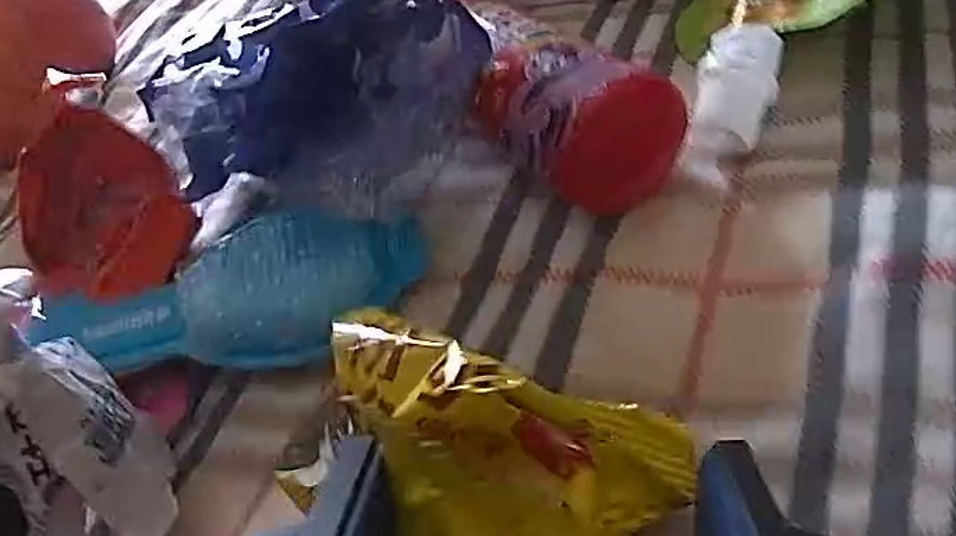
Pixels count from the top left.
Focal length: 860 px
Sorting by position in the frame with the highest in the image listed first, which of the blue wrapper at pixel (337, 95) or the blue packet at pixel (259, 295) comes first? the blue wrapper
Turn the image a quarter turn counterclockwise. Which of the blue wrapper at pixel (337, 95) or the blue packet at pixel (259, 295) would then be further right? the blue packet
